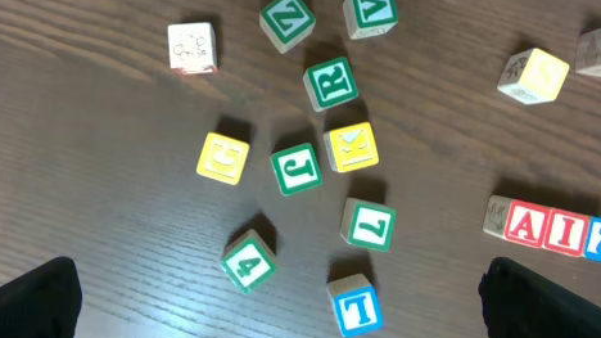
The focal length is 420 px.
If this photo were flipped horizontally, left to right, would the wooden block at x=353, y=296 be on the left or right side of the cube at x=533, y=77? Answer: right
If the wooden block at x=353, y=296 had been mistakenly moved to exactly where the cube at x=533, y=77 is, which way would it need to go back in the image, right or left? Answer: left
